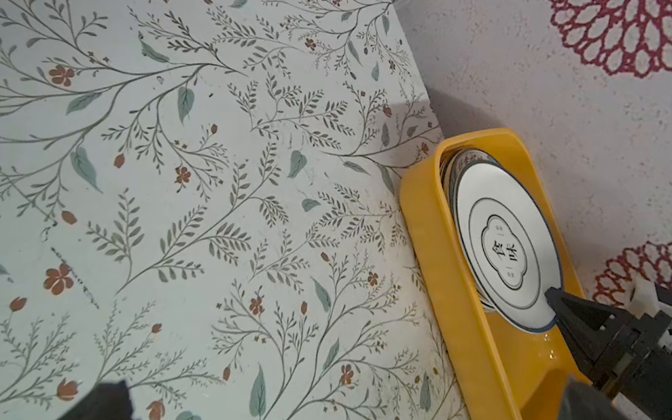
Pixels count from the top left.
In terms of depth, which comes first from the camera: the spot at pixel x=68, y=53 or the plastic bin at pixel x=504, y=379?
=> The spot at pixel x=68, y=53.
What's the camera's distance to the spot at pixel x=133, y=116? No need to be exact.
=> 0.35 meters.
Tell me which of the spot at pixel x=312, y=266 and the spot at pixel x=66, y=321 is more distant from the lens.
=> The spot at pixel x=312, y=266.
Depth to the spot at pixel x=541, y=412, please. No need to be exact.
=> 0.59 meters.
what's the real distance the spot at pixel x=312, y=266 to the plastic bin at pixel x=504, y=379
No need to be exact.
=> 0.21 meters.
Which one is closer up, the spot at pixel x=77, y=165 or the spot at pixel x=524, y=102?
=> The spot at pixel x=77, y=165.
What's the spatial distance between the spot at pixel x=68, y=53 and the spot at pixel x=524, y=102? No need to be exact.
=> 0.55 meters.
